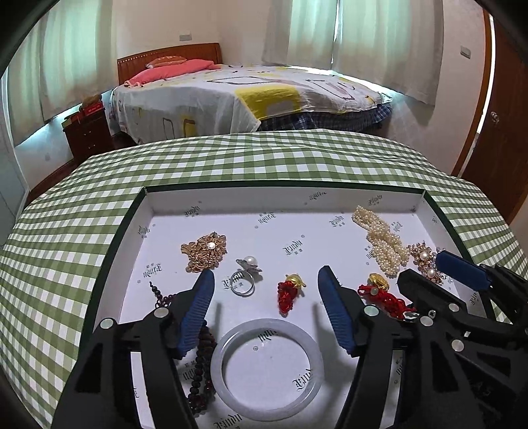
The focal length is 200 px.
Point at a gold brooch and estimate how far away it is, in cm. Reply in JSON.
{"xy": [205, 251], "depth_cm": 16.4}
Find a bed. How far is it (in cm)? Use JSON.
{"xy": [247, 96], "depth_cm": 40.4}
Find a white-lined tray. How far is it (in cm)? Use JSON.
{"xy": [280, 195], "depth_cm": 19.5}
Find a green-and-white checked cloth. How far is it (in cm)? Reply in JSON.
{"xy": [264, 155], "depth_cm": 28.3}
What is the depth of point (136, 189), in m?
0.232
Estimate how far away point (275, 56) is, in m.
1.499
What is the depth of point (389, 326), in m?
0.062
